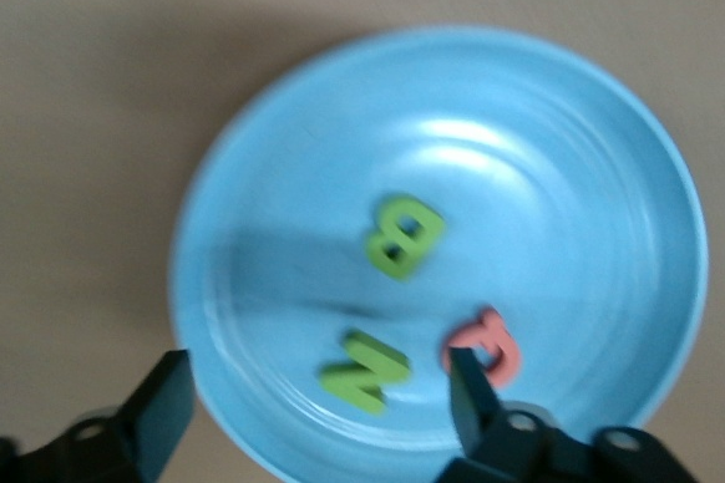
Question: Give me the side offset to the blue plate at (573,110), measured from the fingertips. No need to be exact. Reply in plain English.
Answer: Estimate: 9cm right.

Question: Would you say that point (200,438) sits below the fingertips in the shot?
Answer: Yes.

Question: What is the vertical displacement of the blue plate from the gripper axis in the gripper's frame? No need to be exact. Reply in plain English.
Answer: It's 9cm up.

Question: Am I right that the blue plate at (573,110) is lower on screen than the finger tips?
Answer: No.

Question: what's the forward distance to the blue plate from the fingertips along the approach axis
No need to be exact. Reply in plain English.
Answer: Roughly 2cm ahead of the tips.

